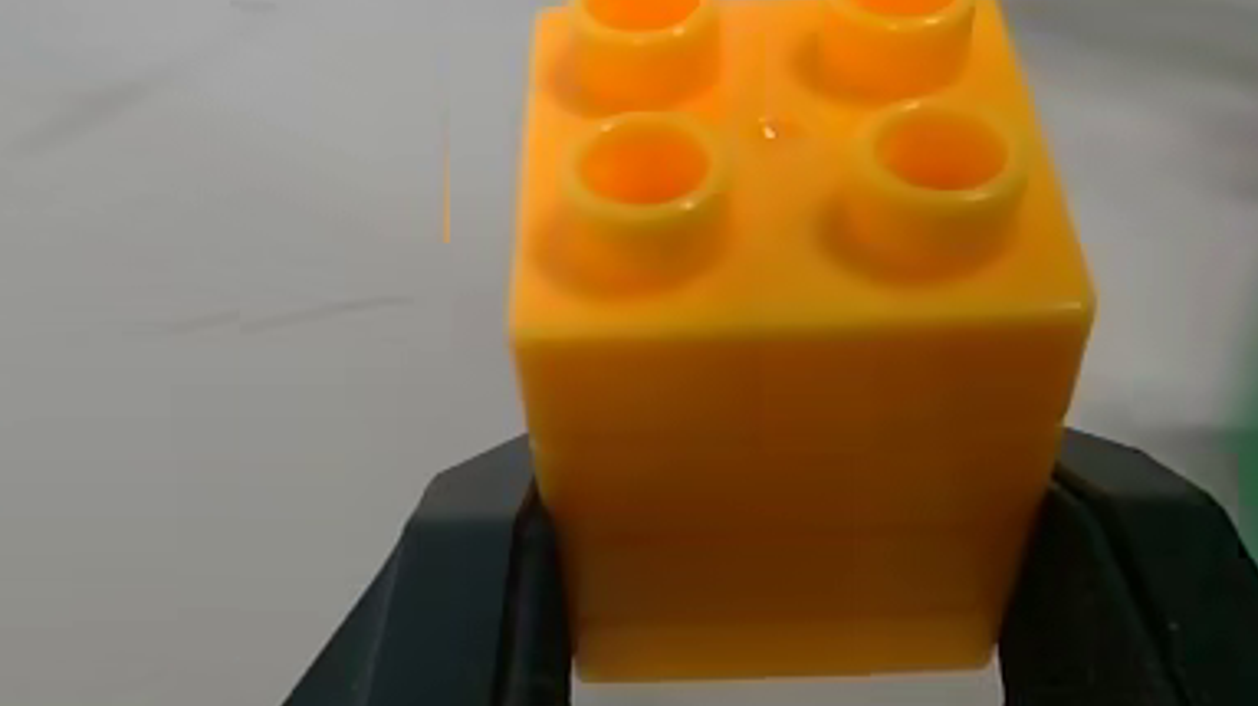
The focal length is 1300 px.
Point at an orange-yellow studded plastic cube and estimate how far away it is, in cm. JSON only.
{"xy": [803, 300], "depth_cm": 7.2}
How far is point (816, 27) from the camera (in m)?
0.089
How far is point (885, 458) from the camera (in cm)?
7.9
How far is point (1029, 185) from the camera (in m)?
0.077
